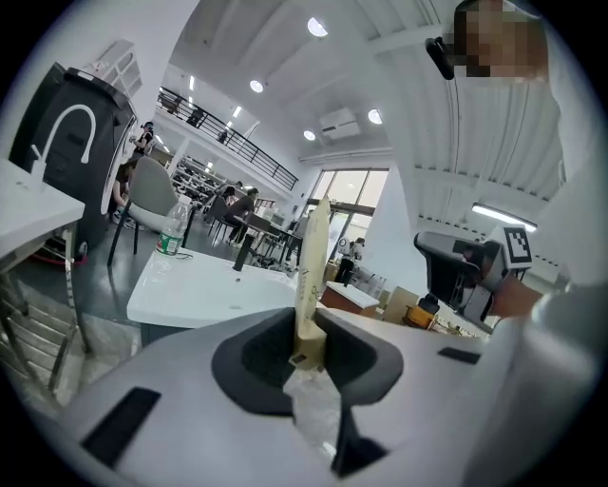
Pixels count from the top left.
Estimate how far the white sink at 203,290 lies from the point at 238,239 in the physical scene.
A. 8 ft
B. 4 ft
A
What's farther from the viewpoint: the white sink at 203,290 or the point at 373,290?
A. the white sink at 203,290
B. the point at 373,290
B
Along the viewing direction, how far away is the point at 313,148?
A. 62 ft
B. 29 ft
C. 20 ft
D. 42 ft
C
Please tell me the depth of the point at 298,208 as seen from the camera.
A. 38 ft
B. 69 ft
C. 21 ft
C
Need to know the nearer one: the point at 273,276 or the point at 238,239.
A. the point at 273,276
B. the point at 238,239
A
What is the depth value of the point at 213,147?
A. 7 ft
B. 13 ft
B
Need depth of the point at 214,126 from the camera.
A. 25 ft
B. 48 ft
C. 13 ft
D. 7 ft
C
